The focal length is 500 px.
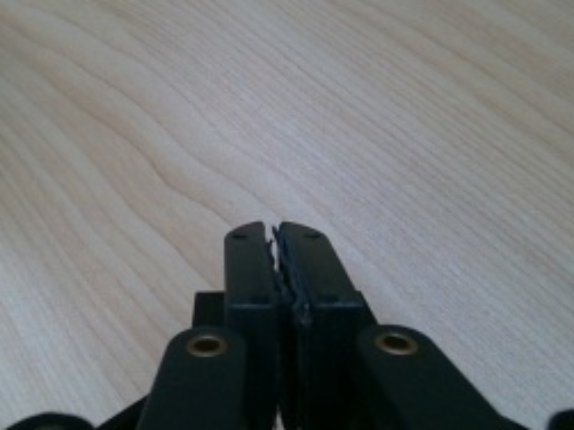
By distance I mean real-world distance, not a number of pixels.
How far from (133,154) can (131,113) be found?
0.065 ft

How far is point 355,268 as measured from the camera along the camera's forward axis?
16.2 centimetres

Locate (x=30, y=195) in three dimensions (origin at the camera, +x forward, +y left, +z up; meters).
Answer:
(0.174, 0.094, 0.007)

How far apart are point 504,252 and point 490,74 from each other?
0.074m

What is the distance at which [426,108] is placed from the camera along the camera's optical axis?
0.191m

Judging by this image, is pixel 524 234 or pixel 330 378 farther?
pixel 524 234

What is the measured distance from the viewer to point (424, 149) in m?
0.183

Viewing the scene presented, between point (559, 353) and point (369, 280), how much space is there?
0.186 ft

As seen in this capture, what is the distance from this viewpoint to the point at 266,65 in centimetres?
20.1

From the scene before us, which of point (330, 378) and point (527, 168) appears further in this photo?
point (527, 168)

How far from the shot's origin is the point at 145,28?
21.2 centimetres

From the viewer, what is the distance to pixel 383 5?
21.6 centimetres

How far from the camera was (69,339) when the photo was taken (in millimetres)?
150

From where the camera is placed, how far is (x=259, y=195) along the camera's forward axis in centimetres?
17.4

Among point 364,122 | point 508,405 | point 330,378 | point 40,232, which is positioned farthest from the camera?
point 364,122

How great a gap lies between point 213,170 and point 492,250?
9.7 centimetres

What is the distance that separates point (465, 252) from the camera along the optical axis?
0.543 feet

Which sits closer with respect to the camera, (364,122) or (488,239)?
(488,239)

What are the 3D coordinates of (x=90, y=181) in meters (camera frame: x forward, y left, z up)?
(0.176, 0.072, 0.012)

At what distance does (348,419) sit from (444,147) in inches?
5.07

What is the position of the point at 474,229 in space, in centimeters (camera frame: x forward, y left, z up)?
(16.9, -6.0, -0.5)

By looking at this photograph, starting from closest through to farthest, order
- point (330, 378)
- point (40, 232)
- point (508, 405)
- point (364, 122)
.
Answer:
point (330, 378) < point (508, 405) < point (40, 232) < point (364, 122)

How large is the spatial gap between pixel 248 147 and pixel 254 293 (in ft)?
0.363
